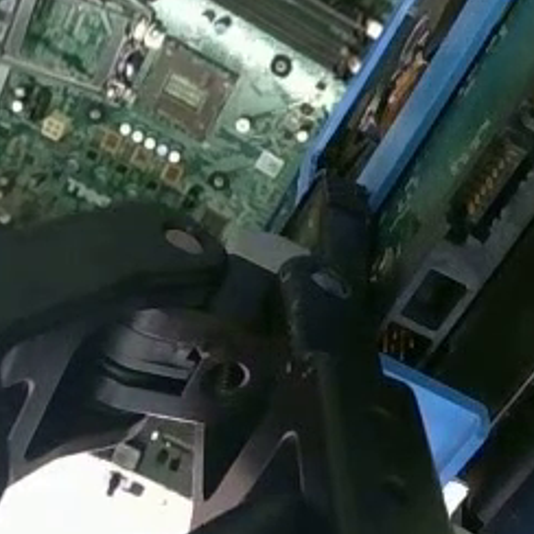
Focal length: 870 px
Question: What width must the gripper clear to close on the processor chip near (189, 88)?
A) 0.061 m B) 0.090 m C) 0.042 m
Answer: C)

